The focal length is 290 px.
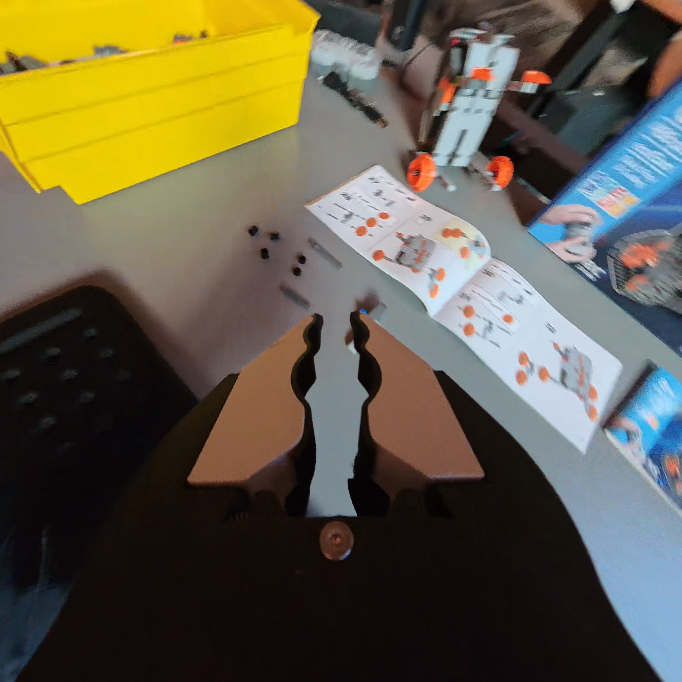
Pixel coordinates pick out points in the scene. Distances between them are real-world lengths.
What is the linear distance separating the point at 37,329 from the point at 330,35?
0.507 meters

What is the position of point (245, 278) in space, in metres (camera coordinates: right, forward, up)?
(-0.090, 0.269, 0.059)

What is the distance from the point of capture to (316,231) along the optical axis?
1.009 feet

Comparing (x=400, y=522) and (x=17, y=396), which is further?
(x=17, y=396)

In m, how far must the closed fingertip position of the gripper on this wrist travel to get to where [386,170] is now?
0.304

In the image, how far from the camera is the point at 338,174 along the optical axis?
1.146 ft

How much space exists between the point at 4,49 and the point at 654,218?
0.666 metres

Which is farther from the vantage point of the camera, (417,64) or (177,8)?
(417,64)

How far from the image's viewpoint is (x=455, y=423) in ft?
0.253

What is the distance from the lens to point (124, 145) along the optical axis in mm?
250

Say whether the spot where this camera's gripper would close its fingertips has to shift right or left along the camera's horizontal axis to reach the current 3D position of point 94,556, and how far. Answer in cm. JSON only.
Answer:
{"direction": "left", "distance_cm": 4.3}

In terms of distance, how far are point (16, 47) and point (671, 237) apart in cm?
68.1

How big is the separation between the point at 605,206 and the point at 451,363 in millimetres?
240

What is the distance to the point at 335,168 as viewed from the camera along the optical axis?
35.2 centimetres

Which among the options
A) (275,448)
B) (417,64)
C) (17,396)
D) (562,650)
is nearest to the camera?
(562,650)

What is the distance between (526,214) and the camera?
0.387m

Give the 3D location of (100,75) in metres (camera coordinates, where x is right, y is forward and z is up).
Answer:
(-0.171, 0.203, 0.189)

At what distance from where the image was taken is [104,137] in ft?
0.772

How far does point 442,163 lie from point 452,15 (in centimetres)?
337.0

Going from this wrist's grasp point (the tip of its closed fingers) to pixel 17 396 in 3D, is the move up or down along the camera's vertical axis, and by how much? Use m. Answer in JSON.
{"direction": "down", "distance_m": 0.049}

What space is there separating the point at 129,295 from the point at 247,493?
0.819ft

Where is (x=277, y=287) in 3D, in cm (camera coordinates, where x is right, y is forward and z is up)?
(-6.0, 27.2, 5.0)

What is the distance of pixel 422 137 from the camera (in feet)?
1.256

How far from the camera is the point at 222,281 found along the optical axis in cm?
26.3

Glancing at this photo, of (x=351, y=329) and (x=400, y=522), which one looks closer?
(x=400, y=522)

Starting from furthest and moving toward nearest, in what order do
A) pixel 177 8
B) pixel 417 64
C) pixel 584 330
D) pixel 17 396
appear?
pixel 417 64 > pixel 177 8 > pixel 584 330 > pixel 17 396

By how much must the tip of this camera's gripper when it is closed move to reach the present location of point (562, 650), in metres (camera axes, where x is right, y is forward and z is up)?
(0.032, -0.114, -0.055)
